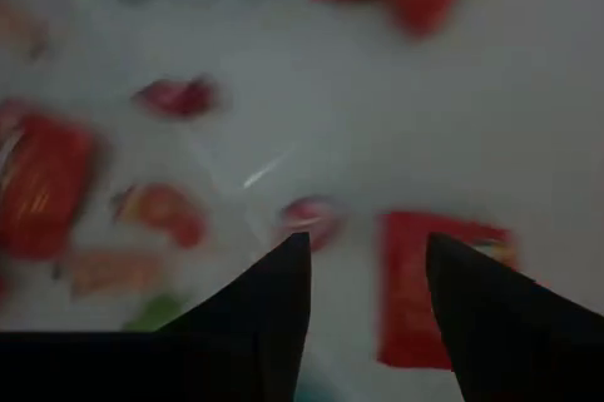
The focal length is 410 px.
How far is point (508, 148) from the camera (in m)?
0.205
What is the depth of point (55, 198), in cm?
21.8
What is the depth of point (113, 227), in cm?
22.8
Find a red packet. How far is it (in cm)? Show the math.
Pixel: (34, 153)
Endpoints: (3, 247), (51, 115)
Apparent size = √((51 - 3)² + (247 - 115)²) = 140 px
Physical size ≈ 7.8 cm
Distance from the camera = focal length × physical size / apparent size = 410 × 7.8 / 140 = 22.8 cm
